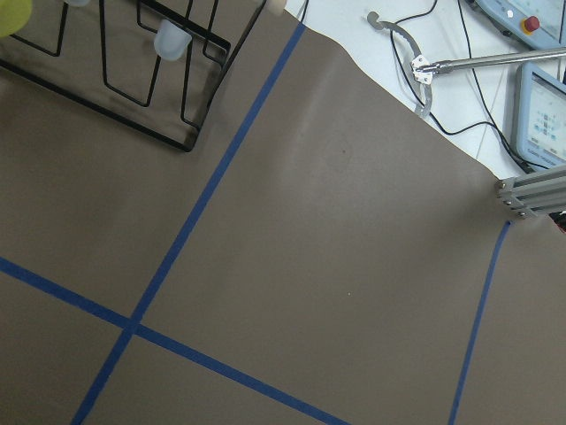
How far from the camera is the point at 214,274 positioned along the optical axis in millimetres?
417

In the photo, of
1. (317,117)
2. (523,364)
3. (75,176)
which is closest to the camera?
(75,176)

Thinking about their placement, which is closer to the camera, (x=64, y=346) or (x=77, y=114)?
(x=64, y=346)

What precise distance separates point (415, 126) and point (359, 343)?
0.970 feet

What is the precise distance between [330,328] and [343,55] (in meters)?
0.340

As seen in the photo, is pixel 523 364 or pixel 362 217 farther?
pixel 523 364

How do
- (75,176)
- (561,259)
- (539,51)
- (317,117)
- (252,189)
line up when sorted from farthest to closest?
(539,51) > (561,259) > (317,117) > (252,189) > (75,176)

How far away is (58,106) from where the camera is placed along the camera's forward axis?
1.252 feet

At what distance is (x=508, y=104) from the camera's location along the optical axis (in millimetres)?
810

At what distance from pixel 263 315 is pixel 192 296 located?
78mm

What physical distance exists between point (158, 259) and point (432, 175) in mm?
372

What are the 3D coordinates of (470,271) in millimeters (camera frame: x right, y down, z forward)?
(256, 78, 560)

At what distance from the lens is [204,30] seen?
44.6cm

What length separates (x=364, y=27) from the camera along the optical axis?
68.4 cm

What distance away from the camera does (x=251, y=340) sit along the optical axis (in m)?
0.423

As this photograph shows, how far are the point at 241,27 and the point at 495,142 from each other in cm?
54.8

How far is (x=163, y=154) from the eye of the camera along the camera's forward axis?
1.359ft

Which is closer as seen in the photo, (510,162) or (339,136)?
(339,136)

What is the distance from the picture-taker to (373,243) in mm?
502

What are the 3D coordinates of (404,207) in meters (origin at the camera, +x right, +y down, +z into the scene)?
(0.157, -0.009, 0.530)

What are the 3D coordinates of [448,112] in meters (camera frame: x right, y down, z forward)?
(0.298, -0.184, 0.738)

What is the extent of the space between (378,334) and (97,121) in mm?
381

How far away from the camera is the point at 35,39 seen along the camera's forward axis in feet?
1.252
